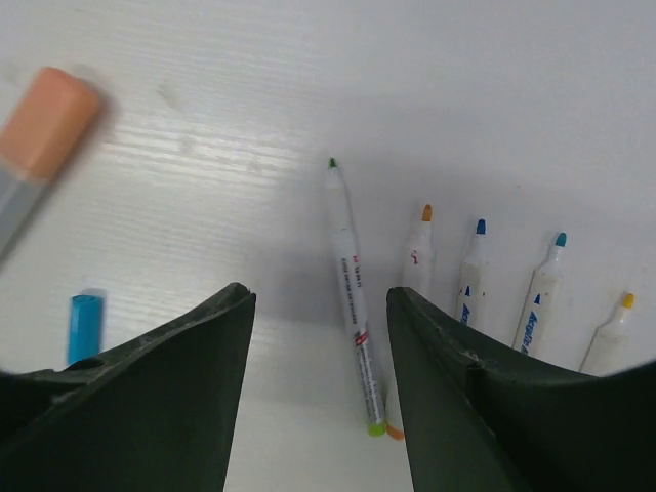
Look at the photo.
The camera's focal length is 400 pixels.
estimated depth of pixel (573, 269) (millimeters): 192
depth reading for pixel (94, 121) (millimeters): 175
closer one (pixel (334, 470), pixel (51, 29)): pixel (51, 29)
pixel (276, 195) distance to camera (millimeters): 182
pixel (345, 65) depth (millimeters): 176
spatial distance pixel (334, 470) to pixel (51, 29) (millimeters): 241
